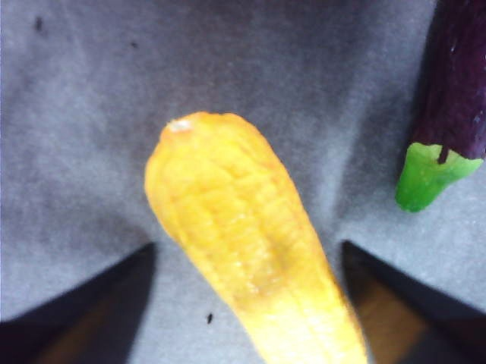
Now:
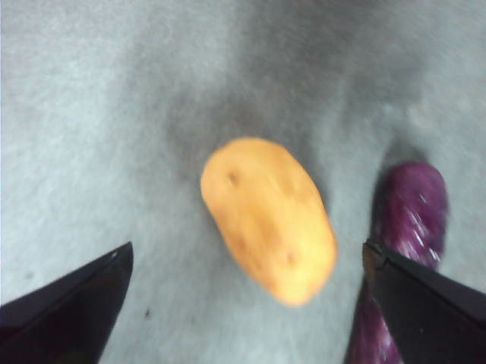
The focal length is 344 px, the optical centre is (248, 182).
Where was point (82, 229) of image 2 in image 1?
out of view
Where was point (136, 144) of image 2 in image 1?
out of view
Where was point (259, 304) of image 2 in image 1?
[261, 33]
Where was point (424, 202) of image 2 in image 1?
out of view
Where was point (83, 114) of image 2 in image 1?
out of view
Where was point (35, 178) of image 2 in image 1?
out of view
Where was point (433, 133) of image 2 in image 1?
out of view
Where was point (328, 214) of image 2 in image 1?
out of view
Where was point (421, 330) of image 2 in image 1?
on the gripper
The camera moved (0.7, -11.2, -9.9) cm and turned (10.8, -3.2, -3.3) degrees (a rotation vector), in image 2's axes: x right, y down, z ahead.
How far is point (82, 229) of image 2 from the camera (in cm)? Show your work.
In image 1: out of view, so can't triangulate
Depth by eye ~ 21.4 cm
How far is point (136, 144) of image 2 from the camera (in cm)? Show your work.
In image 1: out of view, so can't triangulate
Depth by eye ~ 21.6 cm
